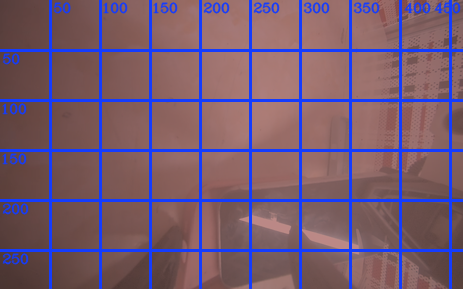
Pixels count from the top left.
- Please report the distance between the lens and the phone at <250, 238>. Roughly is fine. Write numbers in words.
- eleven centimetres
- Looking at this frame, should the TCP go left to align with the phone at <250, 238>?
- no
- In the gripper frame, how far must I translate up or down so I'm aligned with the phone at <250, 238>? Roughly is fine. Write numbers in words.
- down: two centimetres
